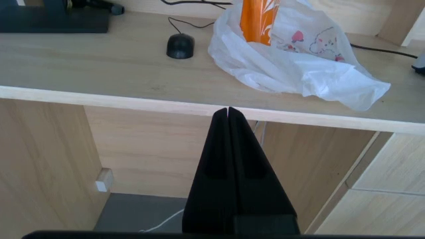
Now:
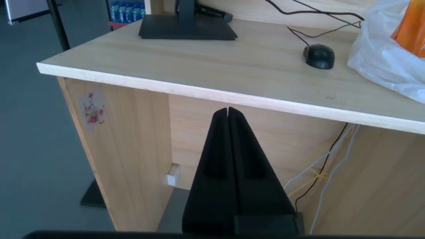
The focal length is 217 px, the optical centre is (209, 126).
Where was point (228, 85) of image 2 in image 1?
[45, 80]
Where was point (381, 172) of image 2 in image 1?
[283, 159]
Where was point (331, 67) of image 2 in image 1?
[190, 56]
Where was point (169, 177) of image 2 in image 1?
[97, 183]
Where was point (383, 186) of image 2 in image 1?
[284, 172]
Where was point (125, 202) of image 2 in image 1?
[18, 216]
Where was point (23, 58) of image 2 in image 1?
out of view
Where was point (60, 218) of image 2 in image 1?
out of view
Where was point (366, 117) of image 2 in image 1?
[184, 104]
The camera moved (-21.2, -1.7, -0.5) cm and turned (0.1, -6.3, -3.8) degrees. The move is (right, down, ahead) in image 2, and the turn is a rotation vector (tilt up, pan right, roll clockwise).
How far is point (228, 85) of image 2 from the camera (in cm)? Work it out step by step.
Match in image 1: (45, 80)
Lens distortion: small
With the camera's turn undone = (45, 80) rotated by (-0.1, 6.3, 3.8) degrees = (83, 74)
Parallax in x = 83 − 228 = -145 px
Pixels from centre = 83 − 209 = -126 px
Depth = (focal length × move right − pixels from centre × move ahead) ÷ parallax = (217 × (-21.2) − (-126) × (-0.5)) ÷ (-145) = (-4600.4 − 63) ÷ (-145) = -4663.4 ÷ (-145) = 32.2 cm
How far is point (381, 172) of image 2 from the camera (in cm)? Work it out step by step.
Match in image 1: (283, 159)
Lens distortion: too large to triangulate
Estimated depth ≈ 59.7 cm
